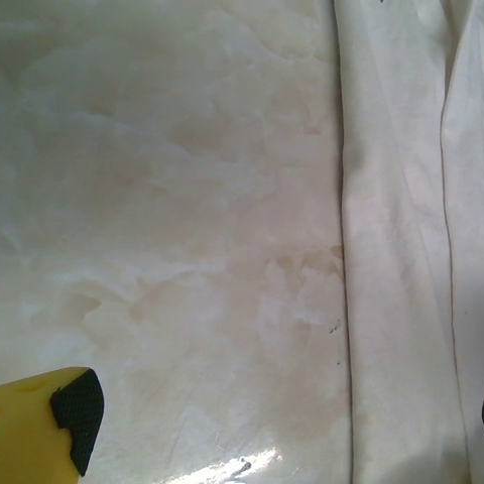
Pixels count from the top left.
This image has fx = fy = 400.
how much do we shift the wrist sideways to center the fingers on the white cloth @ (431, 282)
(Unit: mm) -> 95mm to the right, approximately.
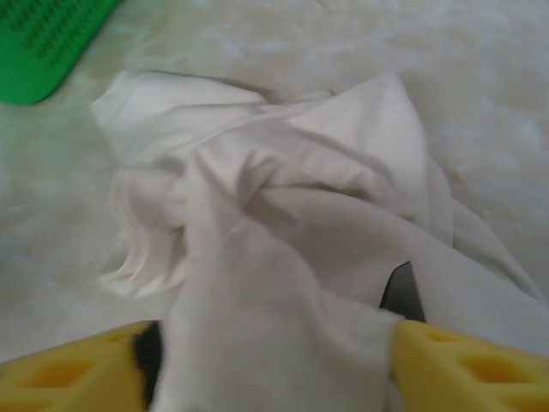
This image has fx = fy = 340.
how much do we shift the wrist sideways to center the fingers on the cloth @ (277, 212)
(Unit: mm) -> 1mm to the right, approximately.
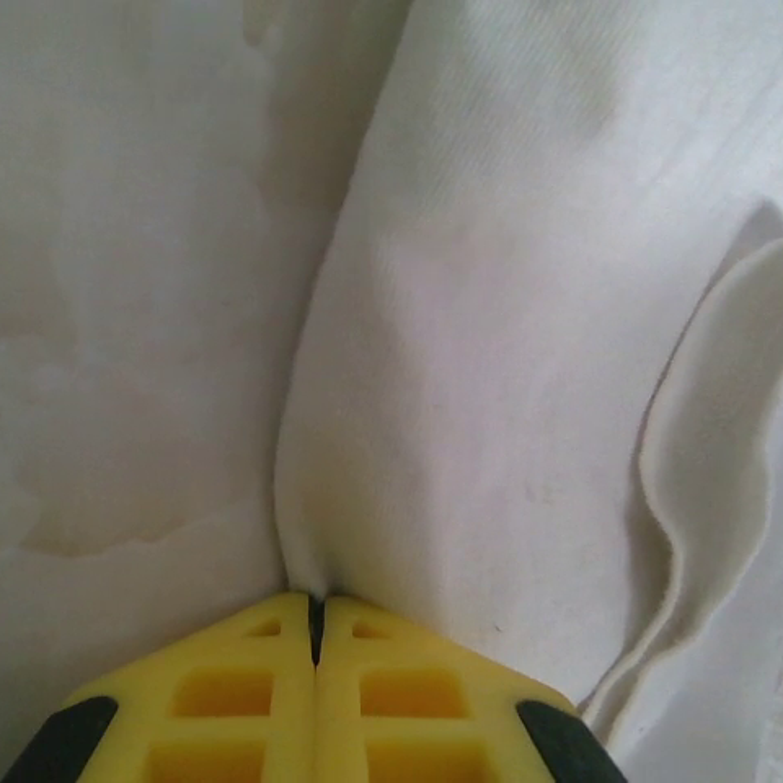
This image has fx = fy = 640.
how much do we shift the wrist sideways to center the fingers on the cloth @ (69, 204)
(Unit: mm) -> 26mm to the left, approximately.
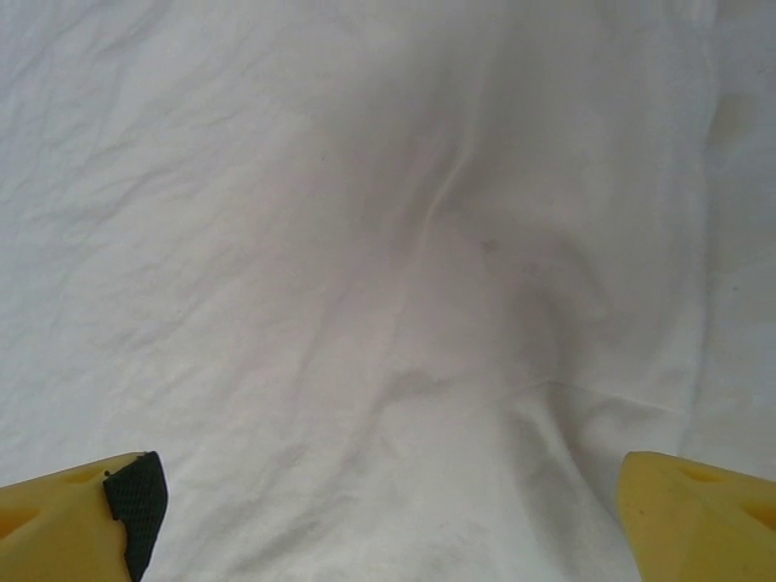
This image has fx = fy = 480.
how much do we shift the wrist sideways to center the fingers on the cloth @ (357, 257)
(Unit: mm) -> 13mm to the left, approximately.
